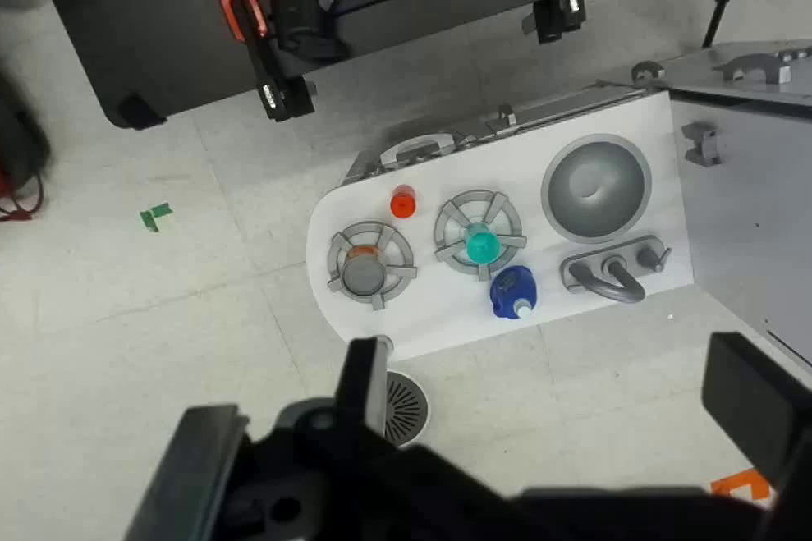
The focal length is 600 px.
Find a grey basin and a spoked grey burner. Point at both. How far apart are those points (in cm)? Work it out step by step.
Grey basin: at (599, 179), depth ≈ 91.2 cm
Spoked grey burner: at (369, 253), depth ≈ 87.7 cm
Offset in the image plane ≈ 36.2 cm
Depth offset = 91.2 - 87.7 = 3.5 cm
Straight-line distance = √(offset in the image plane² + depth offset²) = √(36.2² + 3.5²) = 36.4 cm
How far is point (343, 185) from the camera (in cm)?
89.0
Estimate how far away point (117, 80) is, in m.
0.79
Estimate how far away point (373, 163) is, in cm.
103.2
